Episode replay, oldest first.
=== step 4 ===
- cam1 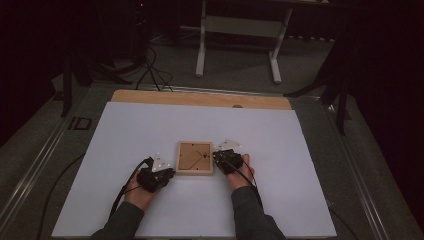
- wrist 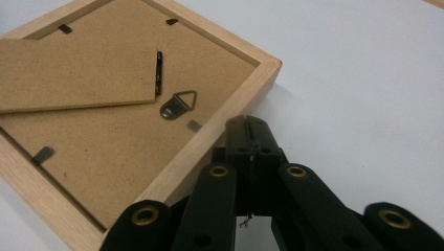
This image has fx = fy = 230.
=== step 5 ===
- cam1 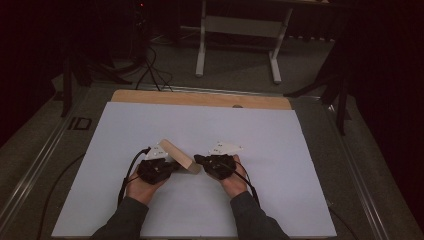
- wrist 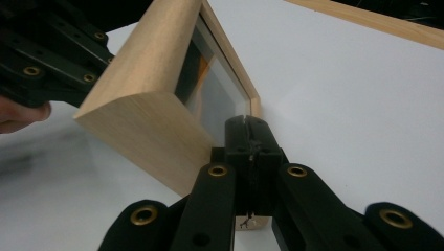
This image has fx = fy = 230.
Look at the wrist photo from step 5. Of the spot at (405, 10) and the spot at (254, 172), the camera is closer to the spot at (254, 172).
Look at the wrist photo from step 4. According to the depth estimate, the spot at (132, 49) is 119mm from the camera.
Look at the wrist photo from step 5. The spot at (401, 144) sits 185mm from the camera.
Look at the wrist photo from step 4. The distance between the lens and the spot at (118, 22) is 131mm.
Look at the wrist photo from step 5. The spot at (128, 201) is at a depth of 175mm.
